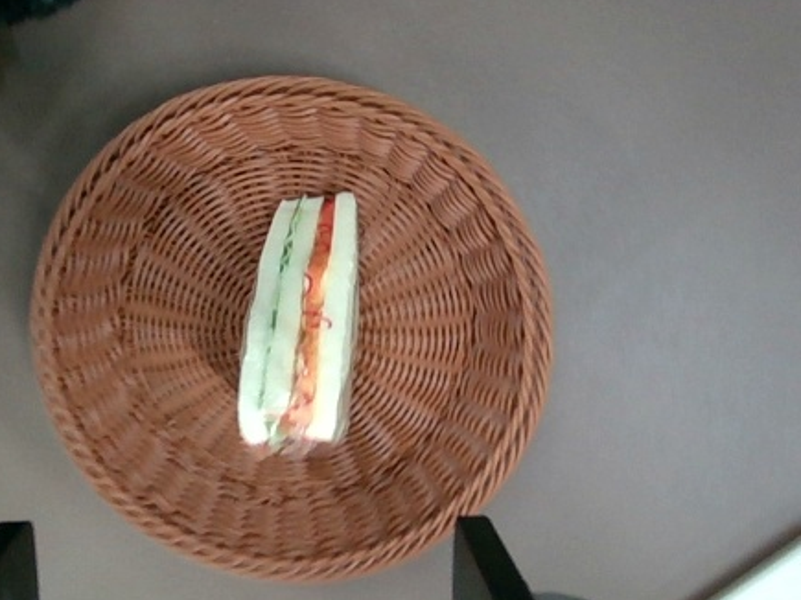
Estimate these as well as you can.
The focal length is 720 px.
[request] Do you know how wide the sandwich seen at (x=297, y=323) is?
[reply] 5.7 cm
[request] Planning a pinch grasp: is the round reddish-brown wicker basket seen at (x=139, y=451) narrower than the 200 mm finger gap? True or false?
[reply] false
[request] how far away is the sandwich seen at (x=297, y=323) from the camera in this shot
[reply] 36.3 cm
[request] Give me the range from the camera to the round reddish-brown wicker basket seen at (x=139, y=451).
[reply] 44.7 cm
